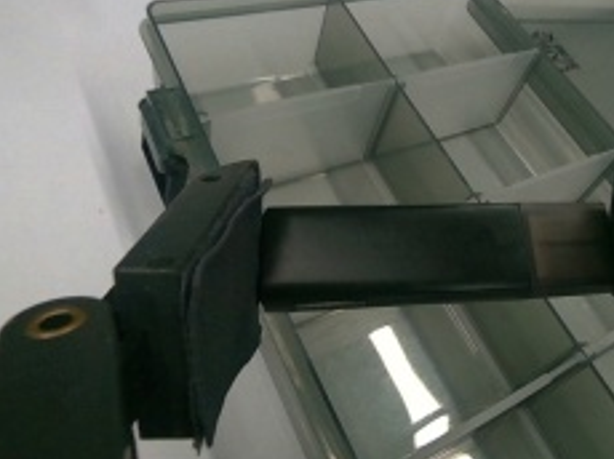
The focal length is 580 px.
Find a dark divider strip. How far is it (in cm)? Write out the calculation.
Position in the image: (431, 254)
Edges: (262, 259), (609, 253)
Span in the image = sqrt((609 - 262)^2 + (259 - 253)^2) = 347 px
True span: about 5.1 cm
Distance from the camera = focal length * true span / span in the image = 580 * 5.1 / 347 = 8.5 cm
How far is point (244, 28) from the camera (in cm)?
19.8
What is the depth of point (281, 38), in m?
0.21
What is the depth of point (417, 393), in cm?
16.7
